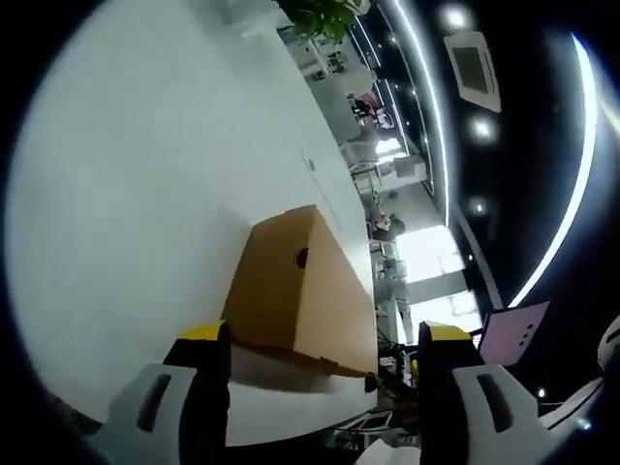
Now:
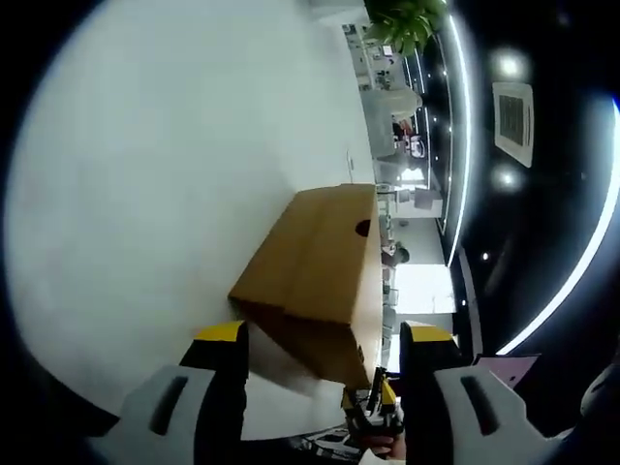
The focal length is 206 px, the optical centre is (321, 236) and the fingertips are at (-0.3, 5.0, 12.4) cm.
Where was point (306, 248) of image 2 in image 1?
[261, 286]
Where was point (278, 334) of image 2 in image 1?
[265, 352]
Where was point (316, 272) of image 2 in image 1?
[272, 308]
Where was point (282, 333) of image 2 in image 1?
[267, 351]
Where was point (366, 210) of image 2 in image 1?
[304, 238]
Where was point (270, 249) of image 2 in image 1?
[239, 287]
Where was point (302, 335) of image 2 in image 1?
[280, 354]
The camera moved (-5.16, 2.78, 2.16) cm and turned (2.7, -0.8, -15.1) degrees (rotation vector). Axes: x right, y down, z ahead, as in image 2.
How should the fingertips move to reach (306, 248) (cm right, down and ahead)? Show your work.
In image 1: (261, 286)
Lens distortion: small
With the camera's turn undone = (261, 286) rotated by (-2.7, 0.8, 15.1) degrees = (251, 279)
Disparity in x = 251 - 306 = -55 px
Pixels from centre = 251 - 321 = -70 px
Depth = (focal length * move right - pixels from centre * move ahead) / disparity = (206 * (-5.16) - (-70) * 2.16) / (-55) = (-1062.96 - (-151.2)) / (-55) = -911.76 / (-55) = 16.6 cm
Right of the camera = (x - centre x) * depth / focal length = (306 - 321) * 16.6 / 206 = -1.2 cm
Down from the camera = (y - centre y) * depth / focal length = (248 - 236) * 16.6 / 206 = 1.0 cm
From the fingertips = (right, down, depth) - fingertips = (-1.2, 1.0, 16.6) - (-0.3, 5.0, 12.4) = (-0.9, -4.0, 4.2) cm
Between the fingers? no
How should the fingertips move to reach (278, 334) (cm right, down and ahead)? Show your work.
In image 1: (265, 352)
Lens distortion: too large to triangulate
Estimated depth ~ 16.2 cm
Right of the camera ~ -3.7 cm
Down from the camera ~ 8.5 cm
From the fingertips = (right, down, depth) - fingertips = (-3.7, 8.5, 16.2) - (-0.3, 5.0, 12.4) = (-3.4, 3.5, 3.8) cm
Between the fingers? no
